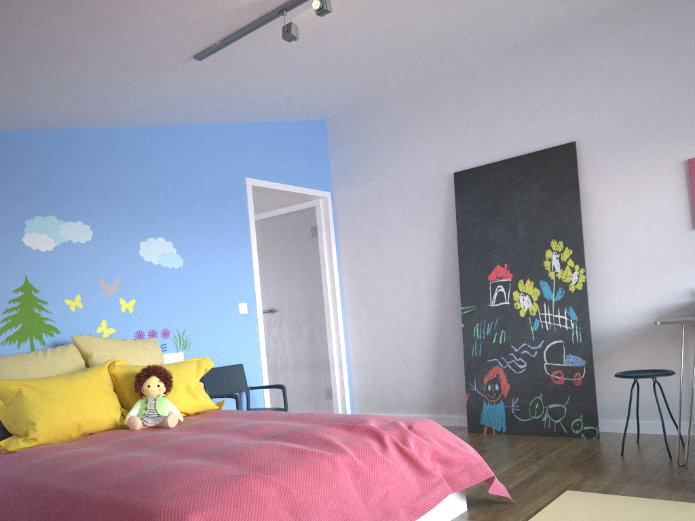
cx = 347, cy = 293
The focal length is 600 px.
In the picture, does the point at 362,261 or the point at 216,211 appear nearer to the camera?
the point at 216,211

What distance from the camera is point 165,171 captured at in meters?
4.20

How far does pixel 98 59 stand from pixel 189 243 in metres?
1.80

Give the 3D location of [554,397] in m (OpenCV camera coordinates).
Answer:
(1.42, 0.72, 4.12)

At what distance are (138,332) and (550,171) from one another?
304cm

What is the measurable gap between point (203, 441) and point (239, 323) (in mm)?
2215

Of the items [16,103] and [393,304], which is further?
[393,304]

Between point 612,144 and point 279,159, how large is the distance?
2.59 meters

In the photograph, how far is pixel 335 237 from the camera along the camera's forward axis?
5576mm

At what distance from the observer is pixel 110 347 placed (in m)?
3.42

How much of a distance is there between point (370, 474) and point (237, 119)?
131 inches

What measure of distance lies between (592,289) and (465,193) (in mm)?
1210

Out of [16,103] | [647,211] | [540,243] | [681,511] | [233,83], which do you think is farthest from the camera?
[540,243]

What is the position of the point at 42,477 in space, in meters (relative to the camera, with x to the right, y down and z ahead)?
(-1.12, 0.67, 2.20)

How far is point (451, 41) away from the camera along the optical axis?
382 cm

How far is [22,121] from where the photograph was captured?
3308mm

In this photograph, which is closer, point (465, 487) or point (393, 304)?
point (465, 487)

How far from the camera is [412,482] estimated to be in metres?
2.31

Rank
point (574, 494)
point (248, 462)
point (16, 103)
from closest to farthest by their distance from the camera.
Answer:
point (248, 462) < point (574, 494) < point (16, 103)

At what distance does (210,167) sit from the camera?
4.52 m

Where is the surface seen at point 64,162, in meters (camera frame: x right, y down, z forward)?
(-1.72, -0.80, 3.65)

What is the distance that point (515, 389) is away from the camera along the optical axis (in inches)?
169

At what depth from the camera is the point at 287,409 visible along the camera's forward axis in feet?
14.1
